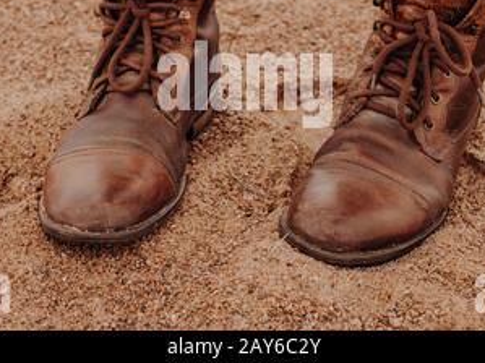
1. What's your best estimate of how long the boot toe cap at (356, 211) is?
104 mm
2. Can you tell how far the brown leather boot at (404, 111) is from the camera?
845 mm
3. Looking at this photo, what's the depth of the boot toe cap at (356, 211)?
803 mm
